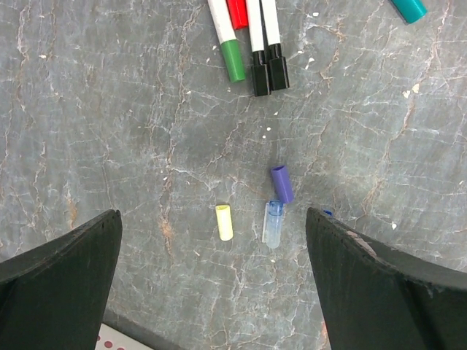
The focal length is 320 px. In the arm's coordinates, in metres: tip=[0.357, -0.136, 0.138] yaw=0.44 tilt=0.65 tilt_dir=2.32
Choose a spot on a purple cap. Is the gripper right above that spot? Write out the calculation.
Purple cap: pixel (279, 171)
Spot straight below the gripper: (246, 159)
Gap right in the picture ≈ 0.027 m
Gap up in the picture ≈ -0.007 m
Picture right, in the arm's axes = (cos(yaw), sin(yaw)) = (cos(0.44), sin(0.44)) = (0.905, 0.426)
Picture up, in the arm's axes = (-sin(yaw), cos(yaw)) = (-0.426, 0.905)
Move = gap right · picture right + gap up · picture up = 0.027 · (0.905, 0.426) + (-0.007) · (-0.426, 0.905) = (0.027, 0.005) m
Goal = tip + move = (0.357, -0.136) + (0.027, 0.005) = (0.384, -0.131) m
Length of the move = √(0.027² + 0.005²) = 0.027 m
Lined up (within 0.02 m)? 0.027 ≥ 0.02, so no
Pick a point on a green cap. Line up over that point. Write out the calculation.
Green cap: pixel (230, 47)
Spot straight below the gripper: (246, 159)
Gap right in the picture ≈ -0.013 m
Gap up in the picture ≈ 0.088 m
Picture right, in the arm's axes = (cos(yaw), sin(yaw)) = (cos(0.44), sin(0.44)) = (0.905, 0.426)
Picture up, in the arm's axes = (-sin(yaw), cos(yaw)) = (-0.426, 0.905)
Move = gap right · picture right + gap up · picture up = -0.013 · (0.905, 0.426) + 0.088 · (-0.426, 0.905) = (-0.049, 0.074) m
Goal = tip + move = (0.357, -0.136) + (-0.049, 0.074) = (0.308, -0.062) m
Length of the move = √((-0.049)² + 0.074²) = 0.089 m
Lined up already (within 0.02 m)? 0.089 ≥ 0.02, so no
